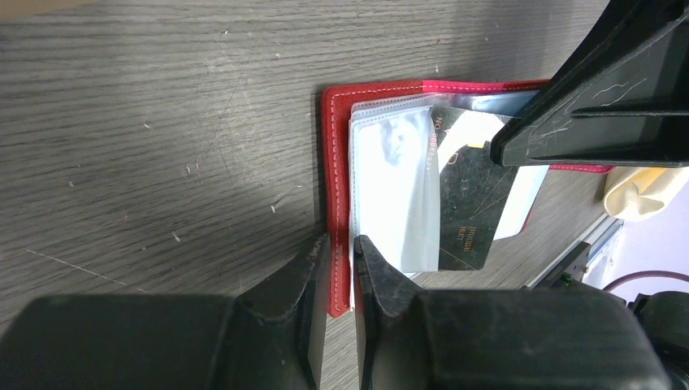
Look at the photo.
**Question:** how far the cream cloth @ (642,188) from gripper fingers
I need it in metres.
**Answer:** About 0.42 m

